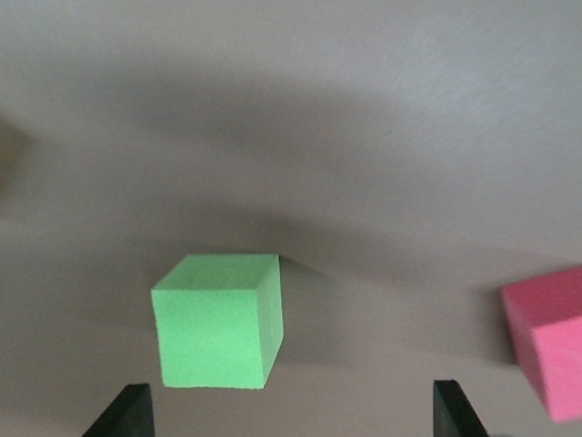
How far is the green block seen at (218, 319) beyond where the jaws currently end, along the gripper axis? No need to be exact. The along-axis distance from the fingertips to the green block seen at (218, 319) works out to 0.09 metres.
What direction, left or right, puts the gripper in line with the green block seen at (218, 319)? From the hand's current position, the green block seen at (218, 319) is to the left.
